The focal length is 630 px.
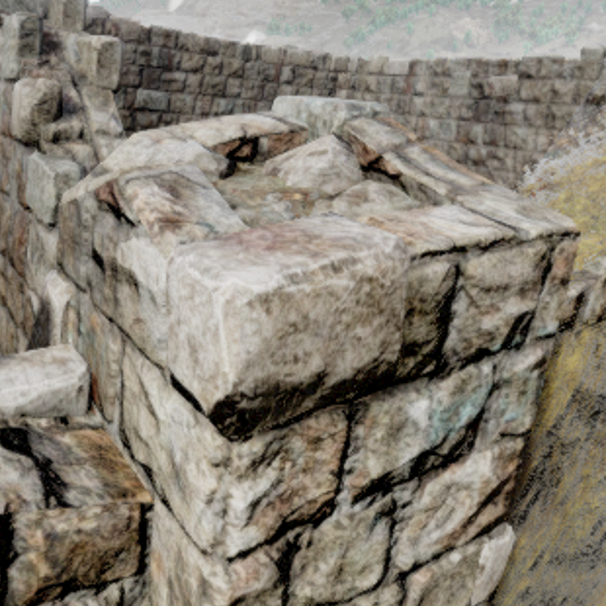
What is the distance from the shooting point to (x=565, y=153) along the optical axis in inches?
147

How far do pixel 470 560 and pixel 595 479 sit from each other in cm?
144

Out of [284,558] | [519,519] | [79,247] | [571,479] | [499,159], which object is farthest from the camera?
[499,159]

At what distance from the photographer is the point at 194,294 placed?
1441 mm

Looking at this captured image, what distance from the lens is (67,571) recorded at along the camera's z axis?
1.76 metres

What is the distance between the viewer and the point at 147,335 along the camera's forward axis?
1.79 m

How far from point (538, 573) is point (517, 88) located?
9903 mm

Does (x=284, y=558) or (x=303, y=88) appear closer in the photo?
(x=284, y=558)

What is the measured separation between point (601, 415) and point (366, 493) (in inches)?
76.3

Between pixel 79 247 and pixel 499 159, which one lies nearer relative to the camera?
pixel 79 247

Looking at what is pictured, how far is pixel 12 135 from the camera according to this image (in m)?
4.13

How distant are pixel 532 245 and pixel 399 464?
754mm

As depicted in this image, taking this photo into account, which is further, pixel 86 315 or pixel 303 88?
pixel 303 88

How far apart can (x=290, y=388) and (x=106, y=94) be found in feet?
11.1

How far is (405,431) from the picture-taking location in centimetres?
195

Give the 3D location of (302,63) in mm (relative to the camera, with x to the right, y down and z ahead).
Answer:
(-26, -5390, 13590)

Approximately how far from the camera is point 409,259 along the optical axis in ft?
5.38

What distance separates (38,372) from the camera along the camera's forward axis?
204 cm

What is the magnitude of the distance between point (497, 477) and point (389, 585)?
20.4 inches

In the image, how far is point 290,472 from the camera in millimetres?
1691

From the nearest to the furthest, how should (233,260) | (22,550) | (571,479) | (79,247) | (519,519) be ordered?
(233,260) < (22,550) < (79,247) < (519,519) < (571,479)

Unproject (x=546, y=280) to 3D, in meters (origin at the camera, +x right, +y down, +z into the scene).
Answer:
(0.73, -0.09, 2.13)

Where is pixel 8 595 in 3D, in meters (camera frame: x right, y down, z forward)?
(-0.78, 0.75, 1.67)
